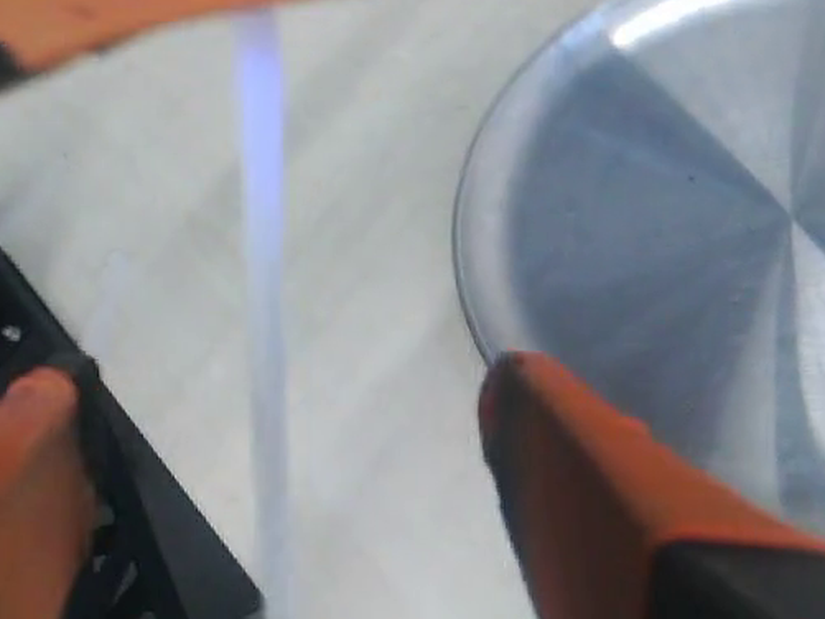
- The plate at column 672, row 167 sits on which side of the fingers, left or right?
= right
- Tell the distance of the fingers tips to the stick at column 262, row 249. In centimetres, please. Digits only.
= 31.0
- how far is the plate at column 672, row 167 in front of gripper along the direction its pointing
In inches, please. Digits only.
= 9.0
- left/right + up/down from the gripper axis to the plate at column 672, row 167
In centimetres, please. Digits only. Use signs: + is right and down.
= 15.9, 3.7
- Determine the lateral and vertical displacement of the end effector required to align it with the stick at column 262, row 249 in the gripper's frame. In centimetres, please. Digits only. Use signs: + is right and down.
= -2.0, 10.3
